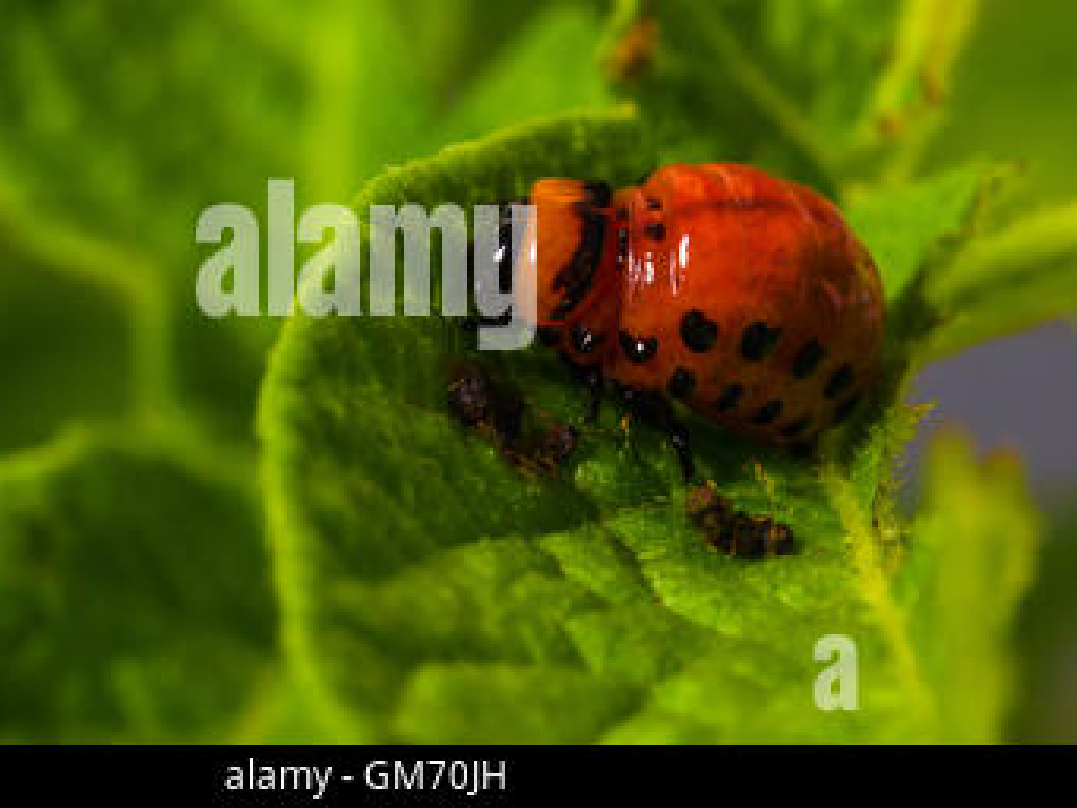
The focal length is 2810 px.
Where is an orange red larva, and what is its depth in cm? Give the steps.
Location: (709, 295)
Edge pixels: (516, 231), (879, 348)
Apparent span = √((879 − 516)² + (348 − 231)²) = 381 px
True span ≈ 1.0 cm
Distance from the camera = focal length × true span ÷ apparent span = 2810 × 1.0 ÷ 381 = 7.4 cm
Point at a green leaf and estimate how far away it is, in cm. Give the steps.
Location: (582, 544)
Edge pixels: (266, 462), (980, 607)
Apparent span = √((980 − 266)² + (607 − 462)²) = 729 px
True span ≈ 1.7 cm
Distance from the camera = focal length × true span ÷ apparent span = 2810 × 1.7 ÷ 729 = 6.6 cm
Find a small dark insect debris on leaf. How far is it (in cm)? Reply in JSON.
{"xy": [506, 421], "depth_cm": 6.8}
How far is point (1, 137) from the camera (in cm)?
8.7
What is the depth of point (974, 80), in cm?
10.1
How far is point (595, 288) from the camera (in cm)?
7.7
